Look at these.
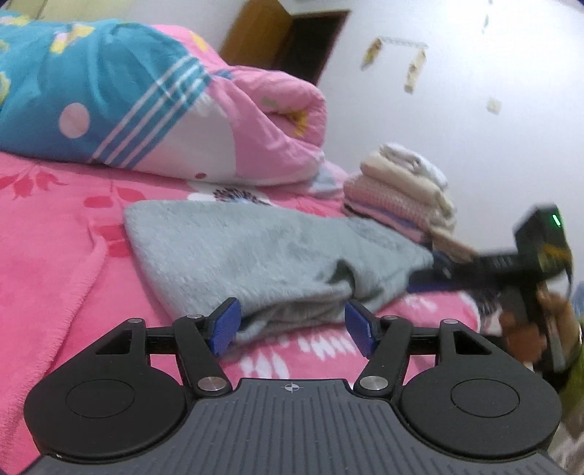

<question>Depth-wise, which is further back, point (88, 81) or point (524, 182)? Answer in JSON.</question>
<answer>{"estimate": "point (524, 182)"}</answer>
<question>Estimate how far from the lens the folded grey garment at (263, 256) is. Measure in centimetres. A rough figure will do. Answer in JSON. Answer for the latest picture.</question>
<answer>{"estimate_cm": 31}</answer>
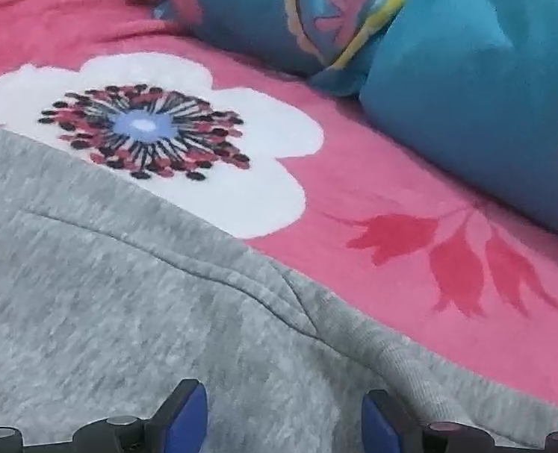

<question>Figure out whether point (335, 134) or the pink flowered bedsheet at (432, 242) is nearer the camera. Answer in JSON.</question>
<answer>{"estimate": "pink flowered bedsheet at (432, 242)"}</answer>
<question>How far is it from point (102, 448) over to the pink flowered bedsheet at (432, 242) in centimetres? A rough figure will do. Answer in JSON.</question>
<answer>{"estimate_cm": 26}</answer>
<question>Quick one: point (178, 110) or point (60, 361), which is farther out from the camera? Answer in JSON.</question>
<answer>{"estimate": "point (178, 110)"}</answer>
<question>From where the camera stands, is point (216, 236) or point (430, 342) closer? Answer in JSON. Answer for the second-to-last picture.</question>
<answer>{"estimate": "point (430, 342)"}</answer>
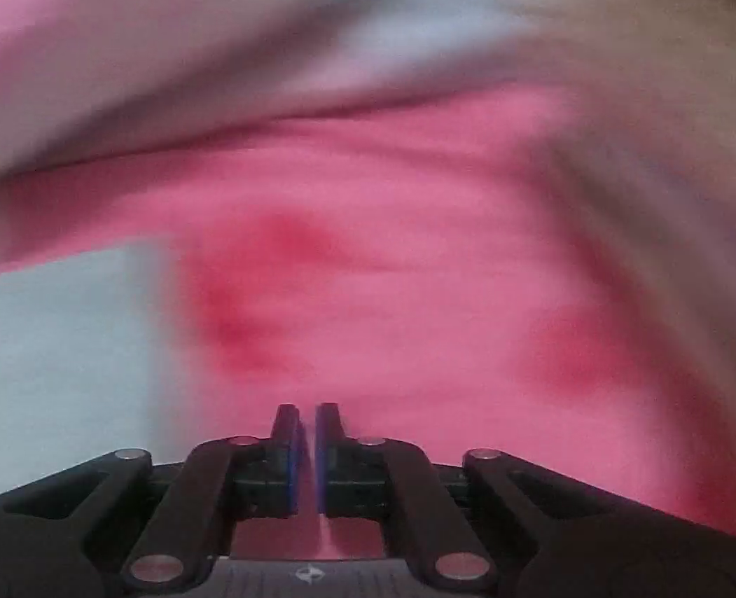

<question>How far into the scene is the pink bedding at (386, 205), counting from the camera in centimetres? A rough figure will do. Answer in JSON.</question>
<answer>{"estimate_cm": 23}</answer>
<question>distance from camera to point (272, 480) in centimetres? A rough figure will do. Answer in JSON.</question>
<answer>{"estimate_cm": 9}</answer>
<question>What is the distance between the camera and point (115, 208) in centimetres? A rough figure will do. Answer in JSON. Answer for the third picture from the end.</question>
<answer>{"estimate_cm": 30}</answer>
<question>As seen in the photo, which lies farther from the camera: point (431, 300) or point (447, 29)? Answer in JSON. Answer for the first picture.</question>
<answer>{"estimate": "point (447, 29)"}</answer>
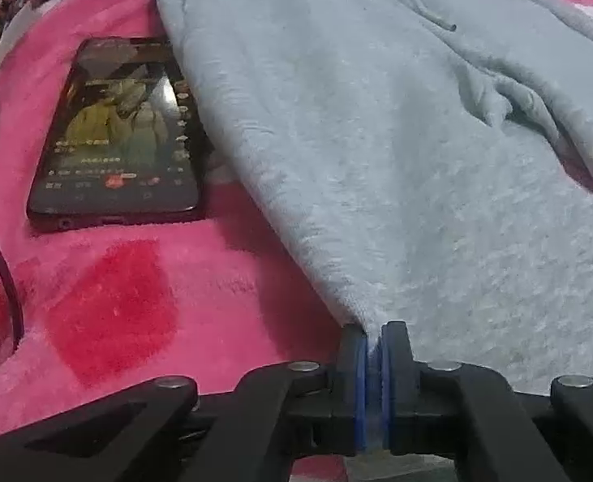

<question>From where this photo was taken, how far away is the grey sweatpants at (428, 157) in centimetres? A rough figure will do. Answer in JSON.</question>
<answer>{"estimate_cm": 24}</answer>
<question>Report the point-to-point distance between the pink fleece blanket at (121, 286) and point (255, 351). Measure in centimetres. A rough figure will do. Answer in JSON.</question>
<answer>{"estimate_cm": 5}</answer>
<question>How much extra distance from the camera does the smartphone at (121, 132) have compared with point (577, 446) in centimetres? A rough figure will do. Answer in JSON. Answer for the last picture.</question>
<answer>{"estimate_cm": 19}</answer>
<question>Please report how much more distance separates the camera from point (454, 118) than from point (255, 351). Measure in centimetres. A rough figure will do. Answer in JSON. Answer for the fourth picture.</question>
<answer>{"estimate_cm": 6}</answer>
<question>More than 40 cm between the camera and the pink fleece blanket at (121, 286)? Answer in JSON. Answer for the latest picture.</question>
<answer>{"estimate": false}</answer>
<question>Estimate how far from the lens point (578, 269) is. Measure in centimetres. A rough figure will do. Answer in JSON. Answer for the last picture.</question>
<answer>{"estimate_cm": 18}</answer>
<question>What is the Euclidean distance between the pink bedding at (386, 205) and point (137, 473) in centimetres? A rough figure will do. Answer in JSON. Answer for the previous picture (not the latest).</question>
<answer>{"estimate_cm": 17}</answer>
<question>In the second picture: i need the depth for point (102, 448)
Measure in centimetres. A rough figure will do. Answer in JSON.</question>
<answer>{"estimate_cm": 9}</answer>
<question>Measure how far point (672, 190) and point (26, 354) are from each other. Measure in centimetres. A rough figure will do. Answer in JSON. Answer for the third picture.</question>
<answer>{"estimate_cm": 26}</answer>
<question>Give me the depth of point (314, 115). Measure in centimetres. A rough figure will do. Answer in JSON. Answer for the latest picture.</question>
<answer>{"estimate_cm": 27}</answer>
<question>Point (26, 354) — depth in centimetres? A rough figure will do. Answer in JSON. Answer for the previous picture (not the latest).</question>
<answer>{"estimate_cm": 16}</answer>
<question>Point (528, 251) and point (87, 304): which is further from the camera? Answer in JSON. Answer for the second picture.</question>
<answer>{"estimate": "point (528, 251)"}</answer>
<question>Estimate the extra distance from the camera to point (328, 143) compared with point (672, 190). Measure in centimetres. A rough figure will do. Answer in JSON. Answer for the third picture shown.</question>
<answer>{"estimate_cm": 7}</answer>
